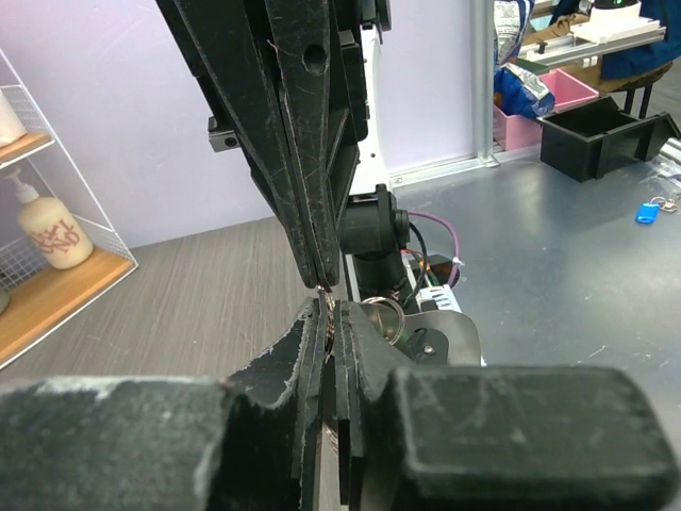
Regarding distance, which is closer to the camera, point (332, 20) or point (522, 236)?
point (332, 20)

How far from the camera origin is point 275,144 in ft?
0.49

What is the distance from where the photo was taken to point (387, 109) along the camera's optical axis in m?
0.74

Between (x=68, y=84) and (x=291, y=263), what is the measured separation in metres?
0.46

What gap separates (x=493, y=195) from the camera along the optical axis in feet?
2.27

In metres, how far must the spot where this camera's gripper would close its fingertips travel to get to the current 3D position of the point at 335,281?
0.01

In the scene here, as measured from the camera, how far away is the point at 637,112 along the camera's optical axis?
1.60 metres

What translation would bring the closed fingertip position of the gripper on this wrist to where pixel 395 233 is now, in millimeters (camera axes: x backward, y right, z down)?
(-329, 65, -46)

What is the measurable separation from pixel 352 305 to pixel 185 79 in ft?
2.22

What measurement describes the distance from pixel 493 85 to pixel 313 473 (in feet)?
2.55

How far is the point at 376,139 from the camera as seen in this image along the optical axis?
47.8 cm

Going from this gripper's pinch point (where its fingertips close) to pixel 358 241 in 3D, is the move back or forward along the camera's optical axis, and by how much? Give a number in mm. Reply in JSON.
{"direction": "forward", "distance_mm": 328}

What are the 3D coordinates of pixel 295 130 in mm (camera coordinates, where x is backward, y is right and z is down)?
(-147, -16, -45)

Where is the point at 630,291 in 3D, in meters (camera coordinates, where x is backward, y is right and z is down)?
(-0.482, 0.337, 0.039)

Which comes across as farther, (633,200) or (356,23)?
(633,200)

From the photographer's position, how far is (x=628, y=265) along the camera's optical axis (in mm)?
512

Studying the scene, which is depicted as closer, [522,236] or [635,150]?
[522,236]

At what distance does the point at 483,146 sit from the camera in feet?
2.58

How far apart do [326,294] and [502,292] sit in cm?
41.8

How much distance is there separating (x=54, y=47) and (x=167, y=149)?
0.21 m

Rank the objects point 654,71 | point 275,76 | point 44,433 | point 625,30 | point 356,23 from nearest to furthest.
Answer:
point 44,433, point 275,76, point 356,23, point 625,30, point 654,71

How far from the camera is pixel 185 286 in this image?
26.53 inches

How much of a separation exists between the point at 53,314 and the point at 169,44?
0.47 meters

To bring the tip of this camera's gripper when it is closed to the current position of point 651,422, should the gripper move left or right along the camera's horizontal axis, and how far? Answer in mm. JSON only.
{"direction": "right", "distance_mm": 28}

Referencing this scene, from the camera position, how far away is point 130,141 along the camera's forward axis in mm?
725

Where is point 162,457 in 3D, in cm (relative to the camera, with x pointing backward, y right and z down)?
(-3.0, -1.3, 1.5)

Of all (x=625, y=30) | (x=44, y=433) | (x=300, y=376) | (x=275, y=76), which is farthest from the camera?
(x=625, y=30)
